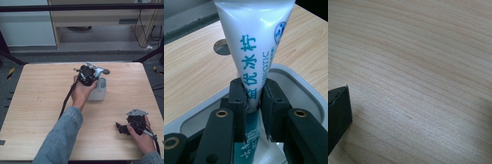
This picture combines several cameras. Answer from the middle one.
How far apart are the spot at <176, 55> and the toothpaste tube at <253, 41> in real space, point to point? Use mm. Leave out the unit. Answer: 271
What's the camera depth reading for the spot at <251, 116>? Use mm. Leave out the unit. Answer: 98
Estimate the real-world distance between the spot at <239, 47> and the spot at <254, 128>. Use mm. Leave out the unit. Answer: 57
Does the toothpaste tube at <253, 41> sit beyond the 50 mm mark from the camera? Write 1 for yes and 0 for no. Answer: 1
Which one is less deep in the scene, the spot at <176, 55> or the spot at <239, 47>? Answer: spot at <239, 47>
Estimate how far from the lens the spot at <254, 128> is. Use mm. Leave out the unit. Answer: 102
